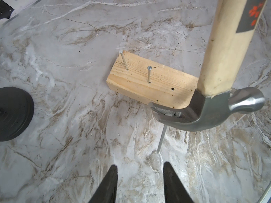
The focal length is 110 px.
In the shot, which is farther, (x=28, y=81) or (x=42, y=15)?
(x=42, y=15)

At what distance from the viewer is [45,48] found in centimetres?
30.3

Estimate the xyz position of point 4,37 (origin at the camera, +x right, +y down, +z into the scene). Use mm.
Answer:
(-352, -162, 317)

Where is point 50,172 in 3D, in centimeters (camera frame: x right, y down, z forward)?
(-17.0, 13.3, 22.6)

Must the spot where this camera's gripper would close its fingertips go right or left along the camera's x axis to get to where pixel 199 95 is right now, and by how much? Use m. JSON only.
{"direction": "right", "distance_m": 0.065}

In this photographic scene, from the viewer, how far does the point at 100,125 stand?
24.9cm

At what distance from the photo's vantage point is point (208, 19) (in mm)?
317

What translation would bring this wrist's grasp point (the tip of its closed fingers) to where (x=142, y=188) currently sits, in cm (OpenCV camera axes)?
(1.2, 10.4, 12.1)

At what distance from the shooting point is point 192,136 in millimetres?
238

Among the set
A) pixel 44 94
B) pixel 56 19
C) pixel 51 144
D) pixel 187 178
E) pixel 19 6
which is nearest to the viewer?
pixel 187 178

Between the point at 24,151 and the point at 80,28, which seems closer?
the point at 24,151

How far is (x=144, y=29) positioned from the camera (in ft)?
1.028

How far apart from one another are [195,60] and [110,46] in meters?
0.217

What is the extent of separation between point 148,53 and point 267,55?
0.958 ft

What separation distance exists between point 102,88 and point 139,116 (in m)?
0.107

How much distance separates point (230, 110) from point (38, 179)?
13.48 inches

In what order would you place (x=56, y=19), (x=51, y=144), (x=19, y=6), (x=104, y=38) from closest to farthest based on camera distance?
(x=51, y=144)
(x=104, y=38)
(x=56, y=19)
(x=19, y=6)

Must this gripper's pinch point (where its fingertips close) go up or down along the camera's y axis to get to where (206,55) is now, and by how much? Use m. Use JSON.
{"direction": "up", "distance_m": 0.091}

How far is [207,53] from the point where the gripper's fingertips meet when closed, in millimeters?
111

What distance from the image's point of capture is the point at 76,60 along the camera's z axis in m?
0.292

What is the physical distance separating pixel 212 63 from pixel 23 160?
35.5 cm

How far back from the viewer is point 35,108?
0.857 feet

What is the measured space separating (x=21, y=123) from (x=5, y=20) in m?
0.319

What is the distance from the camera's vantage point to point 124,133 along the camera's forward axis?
0.796 feet

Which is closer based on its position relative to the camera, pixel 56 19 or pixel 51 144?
pixel 51 144

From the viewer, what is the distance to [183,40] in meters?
0.301

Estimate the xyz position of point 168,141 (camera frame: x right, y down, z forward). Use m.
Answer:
(0.070, 0.080, 0.236)
